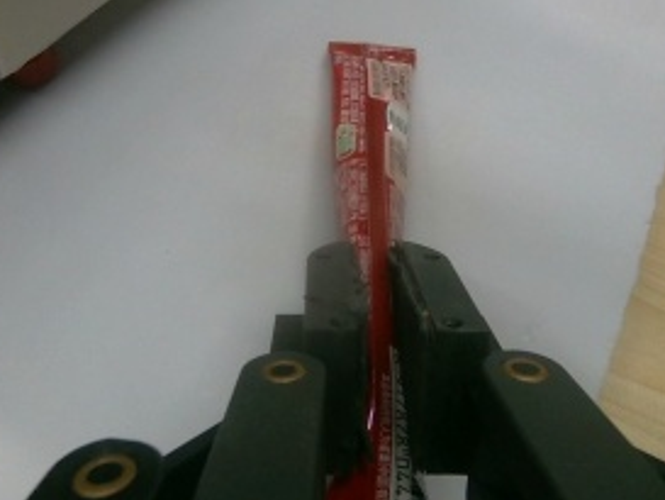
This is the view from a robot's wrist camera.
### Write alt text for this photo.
A black robotic gripper holds a narrow red packet above a white surface.

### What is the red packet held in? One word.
Gripper

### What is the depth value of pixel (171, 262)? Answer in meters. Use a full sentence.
The distance between the camera and pixel (171, 262) comes out to 0.126 m.

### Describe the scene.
A black gripper with brass-coloured rings at its joints is pinching a slim, shiny red packet with pale printing. Behind it is a plain white surface, with a strip of light wood at the right edge. Part of a pale object and something small and red show in the top left corner.

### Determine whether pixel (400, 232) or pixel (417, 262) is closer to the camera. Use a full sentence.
Of pixel (400, 232) and pixel (417, 262), the camera is closer to pixel (417, 262).

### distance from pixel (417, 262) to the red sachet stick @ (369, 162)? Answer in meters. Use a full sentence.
Going straight from pixel (417, 262) to the red sachet stick @ (369, 162) covers 0.036 m.

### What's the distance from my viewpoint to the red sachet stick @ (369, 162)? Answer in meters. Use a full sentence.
The depth at the red sachet stick @ (369, 162) is 0.121 m.

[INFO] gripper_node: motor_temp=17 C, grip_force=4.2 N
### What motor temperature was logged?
17 C

